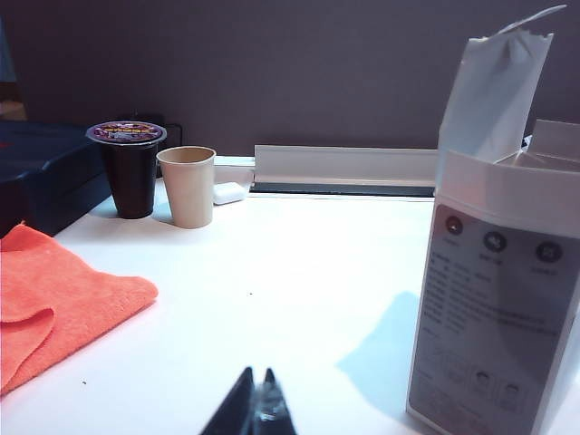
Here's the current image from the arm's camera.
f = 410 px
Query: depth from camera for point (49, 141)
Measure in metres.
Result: 0.579 m
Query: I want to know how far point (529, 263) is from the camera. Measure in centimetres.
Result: 20.0 cm
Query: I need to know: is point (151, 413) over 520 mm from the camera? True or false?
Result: false
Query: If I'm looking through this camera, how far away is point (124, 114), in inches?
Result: 27.9 in
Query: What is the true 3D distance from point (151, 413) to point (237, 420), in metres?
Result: 0.246 m
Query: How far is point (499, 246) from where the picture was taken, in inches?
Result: 8.1 in
